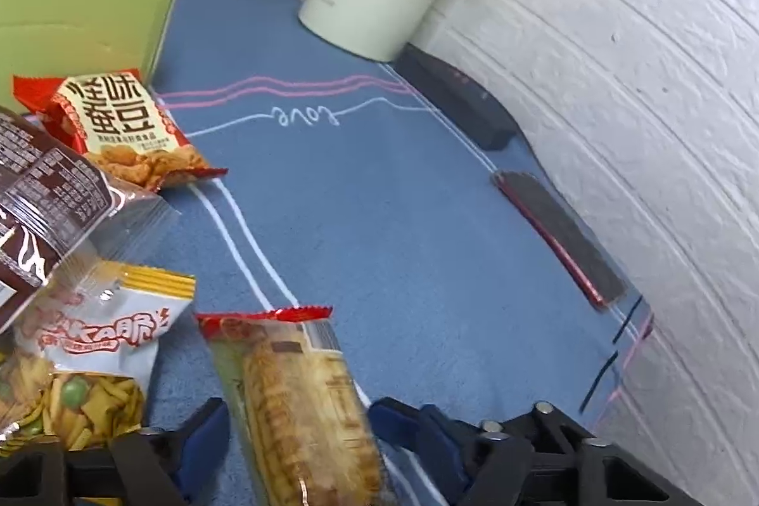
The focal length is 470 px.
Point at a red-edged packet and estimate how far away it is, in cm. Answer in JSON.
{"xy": [319, 478], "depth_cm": 12.8}
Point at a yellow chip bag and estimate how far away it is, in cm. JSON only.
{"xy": [73, 383], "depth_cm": 11.7}
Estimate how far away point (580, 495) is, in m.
0.071
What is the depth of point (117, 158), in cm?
17.9
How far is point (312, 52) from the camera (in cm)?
42.3
